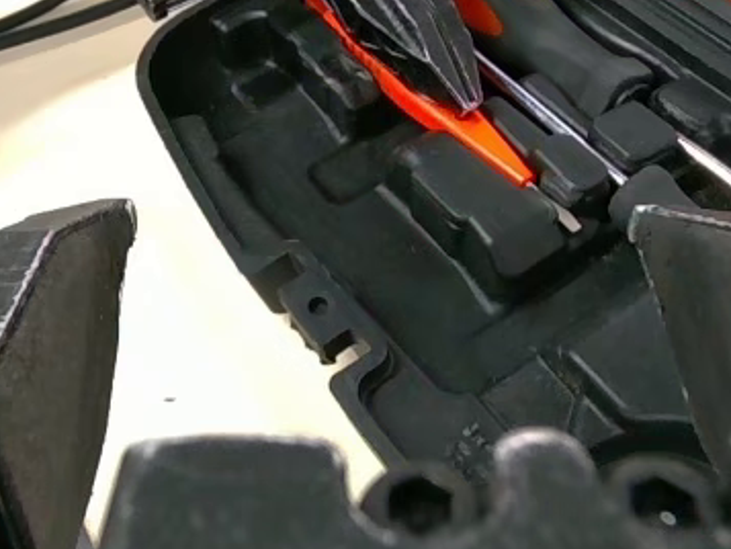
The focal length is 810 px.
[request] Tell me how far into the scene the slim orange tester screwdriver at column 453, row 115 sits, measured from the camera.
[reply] approximately 23.4 centimeters
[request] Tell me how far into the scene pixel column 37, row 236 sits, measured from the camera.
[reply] approximately 7.5 centimeters
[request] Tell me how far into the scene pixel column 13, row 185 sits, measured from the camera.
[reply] approximately 26.1 centimeters
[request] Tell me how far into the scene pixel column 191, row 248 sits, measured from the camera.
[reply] approximately 24.0 centimeters
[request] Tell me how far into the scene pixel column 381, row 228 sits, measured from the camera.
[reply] approximately 23.3 centimeters
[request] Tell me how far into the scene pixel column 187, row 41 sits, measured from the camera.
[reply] approximately 25.5 centimeters
